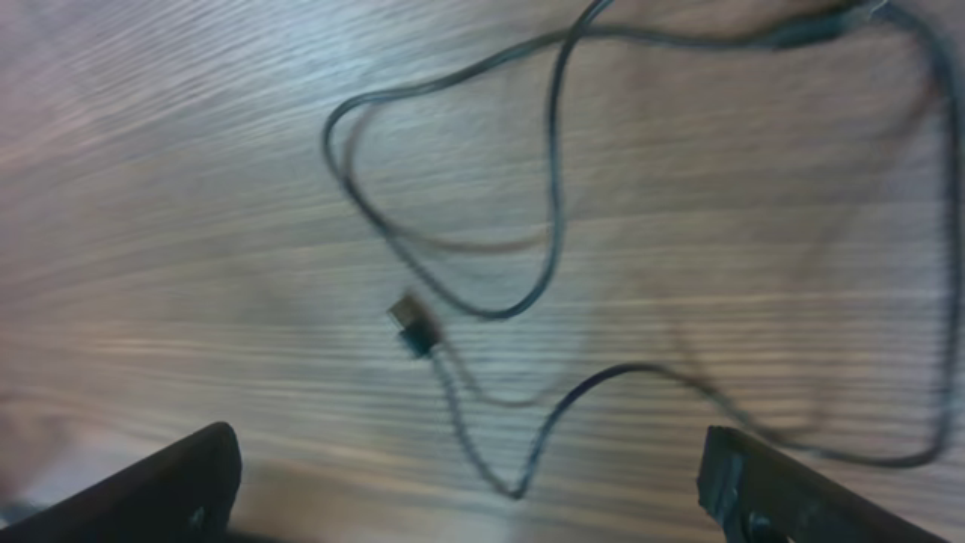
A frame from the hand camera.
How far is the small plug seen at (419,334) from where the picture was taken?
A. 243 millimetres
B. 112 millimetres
A. 243 millimetres

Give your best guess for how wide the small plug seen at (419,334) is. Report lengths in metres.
0.018 metres

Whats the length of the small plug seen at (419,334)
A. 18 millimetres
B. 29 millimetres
B. 29 millimetres

